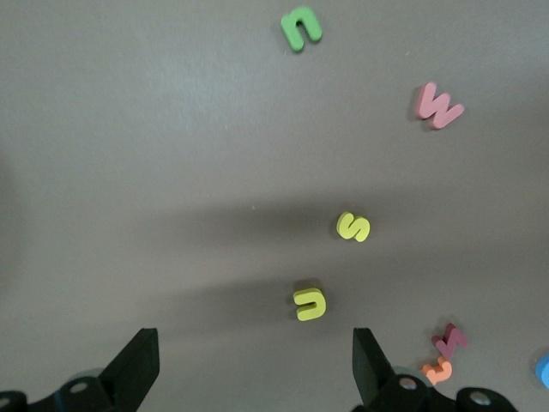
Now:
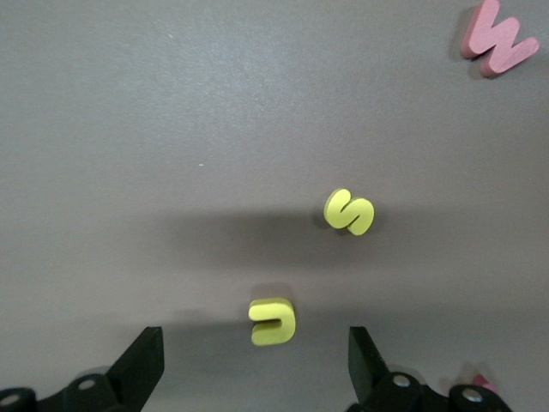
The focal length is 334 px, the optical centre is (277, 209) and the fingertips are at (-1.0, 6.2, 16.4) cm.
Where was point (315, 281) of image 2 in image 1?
[335, 274]
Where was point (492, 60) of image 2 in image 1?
[435, 120]
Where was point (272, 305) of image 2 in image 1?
[309, 293]
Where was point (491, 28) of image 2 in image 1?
[433, 101]
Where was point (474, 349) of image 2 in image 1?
[446, 304]
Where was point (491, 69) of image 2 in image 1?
[435, 126]
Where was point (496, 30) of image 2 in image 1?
[436, 102]
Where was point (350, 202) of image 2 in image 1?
[354, 221]
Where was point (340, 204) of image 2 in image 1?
[347, 223]
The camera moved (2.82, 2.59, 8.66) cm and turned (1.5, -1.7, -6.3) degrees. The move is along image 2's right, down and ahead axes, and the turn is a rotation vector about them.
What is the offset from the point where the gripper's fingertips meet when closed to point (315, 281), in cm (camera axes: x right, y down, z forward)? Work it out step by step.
Same point in image 1: (335, 274)
Lens distortion: small
Without the rotation = (335, 274) rotated by (-1.5, 1.7, 6.3) degrees = (338, 290)
Parallax in x = 338 − 315 = 23 px
Pixels from centre = 338 − 277 = 61 px
Depth = (focal length × move right − pixels from centre × move ahead) / parallax = (334 × 2.82 − 61 × 8.66) / 23 = (941.88 − 528.26) / 23 = 413.62 / 23 = 18.0 cm
Right of the camera = (x − centre x) × depth / focal length = (315 − 277) × 18.0 / 334 = 2.0 cm
Down from the camera = (y − centre y) × depth / focal length = (281 − 209) × 18.0 / 334 = 3.9 cm
From the fingertips = (right, down, depth) − fingertips = (2.0, 3.9, 18.0) − (-1.0, 6.2, 16.4) = (3.0, -2.3, 1.6) cm
Between the fingers? no
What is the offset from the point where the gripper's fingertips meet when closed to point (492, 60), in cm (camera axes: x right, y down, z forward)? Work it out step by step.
Same point in image 1: (435, 120)
Lens distortion: small
Without the rotation = (435, 120) rotated by (-1.5, 1.7, 6.3) degrees = (455, 147)
Parallax in y = 147 − 60 = 87 px
Pixels from centre = 147 − 209 = -62 px
Depth = (focal length × move down − pixels from centre × move ahead) / parallax = (334 × 2.59 − (-62) × 8.66) / 87 = (865.06 − (-536.92)) / 87 = 1401.98 / 87 = 16.1 cm
Right of the camera ≈ 10.5 cm
Down from the camera ≈ -7.3 cm
From the fingertips = (right, down, depth) − fingertips = (10.5, -7.3, 16.1) − (-1.0, 6.2, 16.4) = (11.5, -13.5, -0.3) cm
Between the fingers? no
